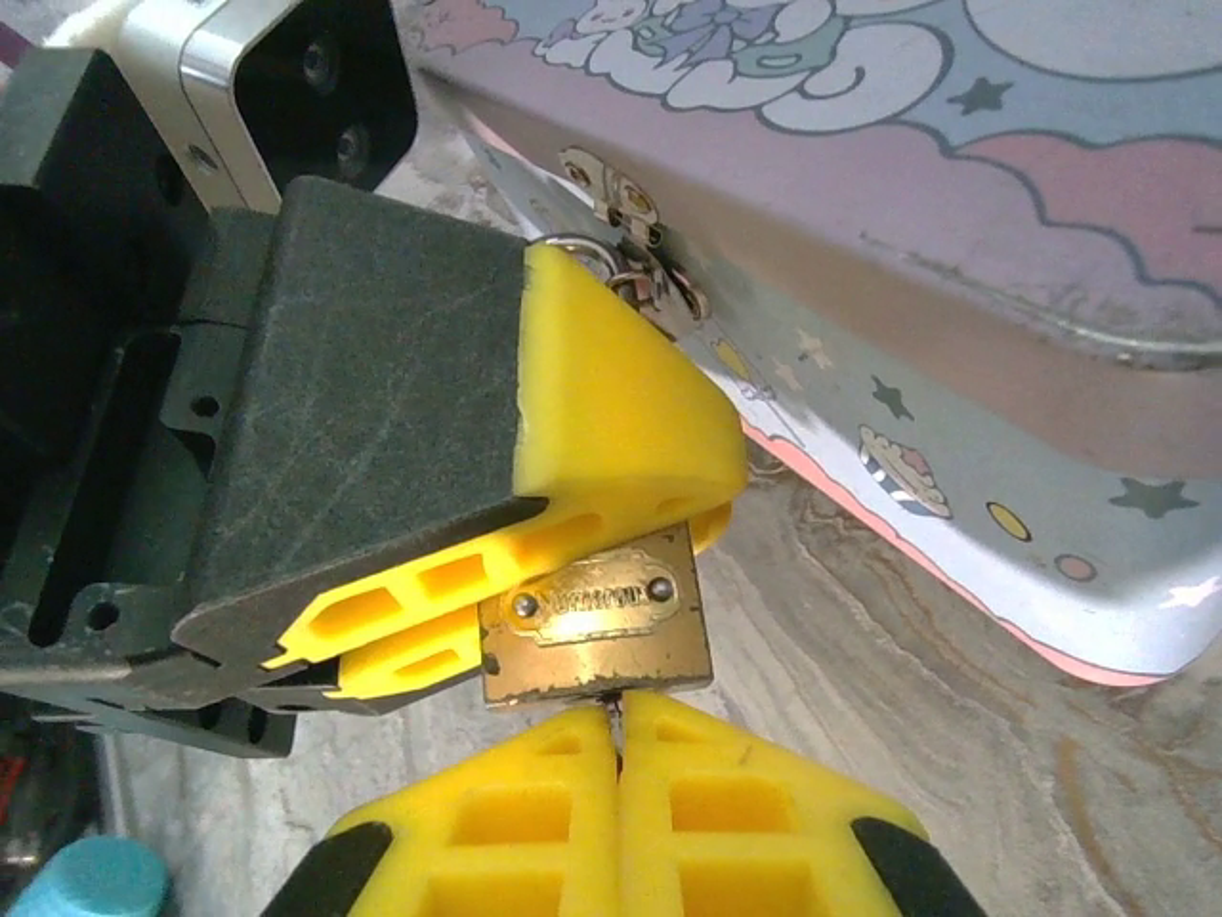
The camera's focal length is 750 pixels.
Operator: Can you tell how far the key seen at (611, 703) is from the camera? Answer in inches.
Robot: 3.7 inches
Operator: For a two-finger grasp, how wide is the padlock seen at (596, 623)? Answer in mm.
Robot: 17 millimeters
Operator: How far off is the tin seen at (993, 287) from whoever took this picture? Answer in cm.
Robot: 6.1 centimeters
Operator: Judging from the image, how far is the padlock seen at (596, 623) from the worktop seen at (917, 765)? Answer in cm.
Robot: 8.5 centimeters
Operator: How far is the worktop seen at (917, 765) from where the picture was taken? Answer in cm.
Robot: 14.2 centimeters
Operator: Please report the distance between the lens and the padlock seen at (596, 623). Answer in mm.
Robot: 96 millimeters
